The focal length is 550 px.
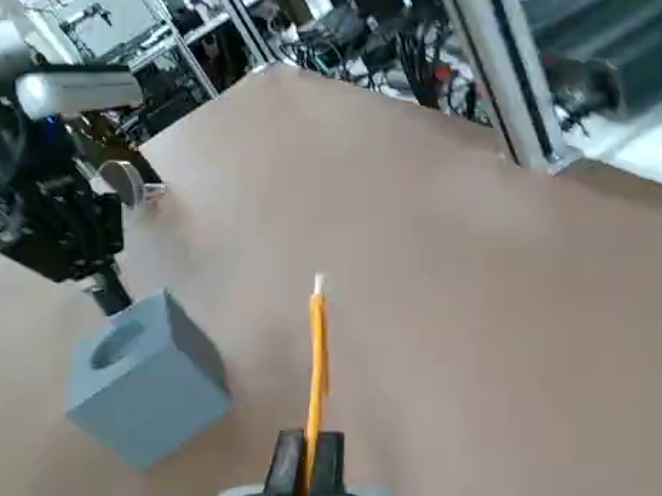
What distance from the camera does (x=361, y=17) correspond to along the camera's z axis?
116.1cm

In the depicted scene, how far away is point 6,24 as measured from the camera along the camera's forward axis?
384mm

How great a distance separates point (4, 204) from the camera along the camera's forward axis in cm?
40.4

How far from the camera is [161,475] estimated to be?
40.0cm

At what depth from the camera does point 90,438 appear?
0.483 m

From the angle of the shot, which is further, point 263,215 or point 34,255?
point 263,215

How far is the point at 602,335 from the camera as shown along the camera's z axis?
0.308 metres

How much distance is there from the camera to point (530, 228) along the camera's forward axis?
415 millimetres

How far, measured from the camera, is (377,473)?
31.0cm

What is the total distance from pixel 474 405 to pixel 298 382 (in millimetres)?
141

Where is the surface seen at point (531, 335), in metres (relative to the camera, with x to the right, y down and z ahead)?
(0.123, 0.054, 0.334)

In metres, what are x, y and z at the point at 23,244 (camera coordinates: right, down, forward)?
(-0.215, -0.002, 0.391)

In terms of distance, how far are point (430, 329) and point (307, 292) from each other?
149mm

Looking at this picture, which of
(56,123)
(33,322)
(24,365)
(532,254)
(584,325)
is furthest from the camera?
(33,322)

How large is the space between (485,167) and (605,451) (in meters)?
0.315

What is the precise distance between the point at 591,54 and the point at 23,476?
630mm

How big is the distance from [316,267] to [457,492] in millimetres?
282

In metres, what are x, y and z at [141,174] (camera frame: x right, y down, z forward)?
(-0.331, -0.128, 0.979)

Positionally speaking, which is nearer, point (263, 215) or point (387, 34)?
point (263, 215)

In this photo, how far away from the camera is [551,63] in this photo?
54.0cm

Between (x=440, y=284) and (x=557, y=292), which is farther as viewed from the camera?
(x=440, y=284)

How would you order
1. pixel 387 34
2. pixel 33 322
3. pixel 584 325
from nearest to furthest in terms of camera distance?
pixel 584 325, pixel 33 322, pixel 387 34

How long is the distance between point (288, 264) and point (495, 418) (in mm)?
300
